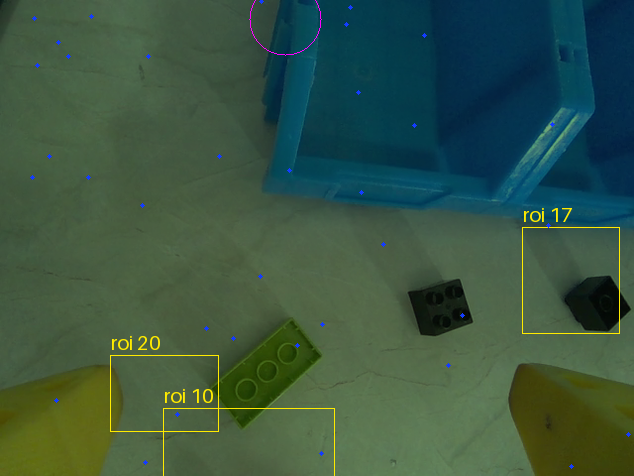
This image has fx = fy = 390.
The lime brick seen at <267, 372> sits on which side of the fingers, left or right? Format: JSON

{"answer": "left"}

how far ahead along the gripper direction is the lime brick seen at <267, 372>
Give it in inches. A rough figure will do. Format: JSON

{"answer_in": 4}

